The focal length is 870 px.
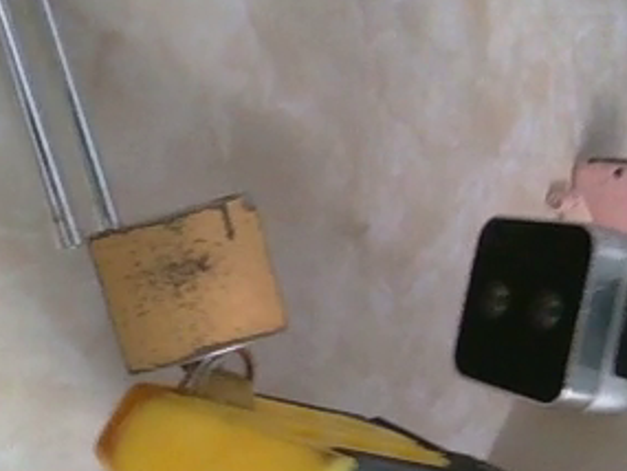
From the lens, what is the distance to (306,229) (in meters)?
0.302

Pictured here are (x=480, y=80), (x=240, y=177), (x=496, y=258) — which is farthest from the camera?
(x=480, y=80)

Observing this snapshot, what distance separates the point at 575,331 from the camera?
0.184 metres

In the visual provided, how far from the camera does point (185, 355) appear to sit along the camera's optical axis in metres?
0.150

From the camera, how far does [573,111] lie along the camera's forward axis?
504mm

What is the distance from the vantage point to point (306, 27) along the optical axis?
290mm

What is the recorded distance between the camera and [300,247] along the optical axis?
0.301 meters

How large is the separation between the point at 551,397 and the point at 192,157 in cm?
12.4

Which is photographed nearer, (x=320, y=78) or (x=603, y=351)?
(x=603, y=351)

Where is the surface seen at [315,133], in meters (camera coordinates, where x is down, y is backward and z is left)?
(-0.035, -0.301, -0.001)

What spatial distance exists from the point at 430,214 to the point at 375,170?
5.2cm

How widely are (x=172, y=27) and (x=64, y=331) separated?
0.087 meters

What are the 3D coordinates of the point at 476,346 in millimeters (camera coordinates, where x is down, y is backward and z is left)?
(27, -208, -40)

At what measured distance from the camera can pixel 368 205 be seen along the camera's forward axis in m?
0.333

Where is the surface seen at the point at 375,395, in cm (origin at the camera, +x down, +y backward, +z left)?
(6.6, -35.2, -2.5)

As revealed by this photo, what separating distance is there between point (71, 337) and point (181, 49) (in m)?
0.085

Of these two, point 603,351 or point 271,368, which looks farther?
point 271,368

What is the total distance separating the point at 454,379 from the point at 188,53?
0.757 feet

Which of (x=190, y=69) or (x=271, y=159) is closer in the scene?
(x=190, y=69)

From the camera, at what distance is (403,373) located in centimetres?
37.0

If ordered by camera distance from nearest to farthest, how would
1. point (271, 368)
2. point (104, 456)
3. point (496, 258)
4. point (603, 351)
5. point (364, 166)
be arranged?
1. point (104, 456)
2. point (603, 351)
3. point (496, 258)
4. point (271, 368)
5. point (364, 166)

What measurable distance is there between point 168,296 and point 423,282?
0.240 meters

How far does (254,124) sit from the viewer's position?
27.4 centimetres
